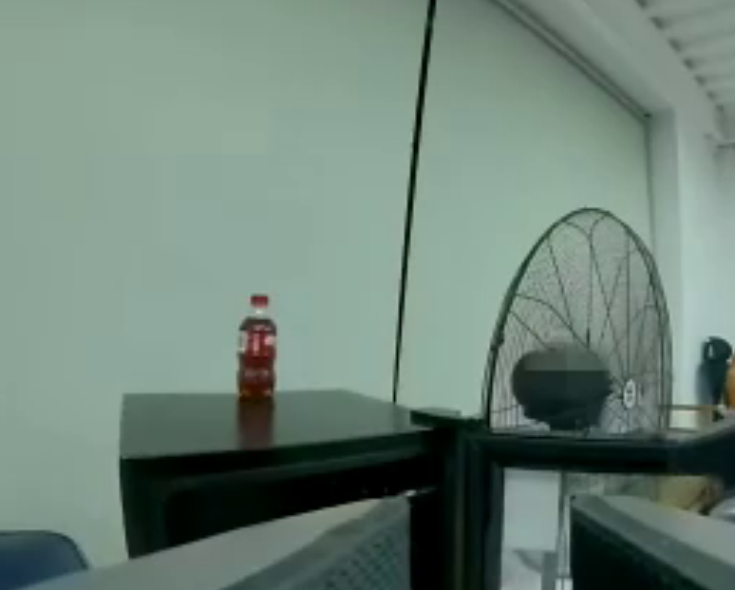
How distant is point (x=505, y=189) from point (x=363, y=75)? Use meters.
0.67 metres.
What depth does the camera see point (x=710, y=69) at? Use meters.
2.02 metres.
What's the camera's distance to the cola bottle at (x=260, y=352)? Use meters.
0.68 metres.
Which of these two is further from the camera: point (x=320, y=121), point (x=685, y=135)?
Point (x=685, y=135).
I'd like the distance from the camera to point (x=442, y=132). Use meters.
1.39 metres.
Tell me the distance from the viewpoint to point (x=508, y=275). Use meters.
1.53 metres.
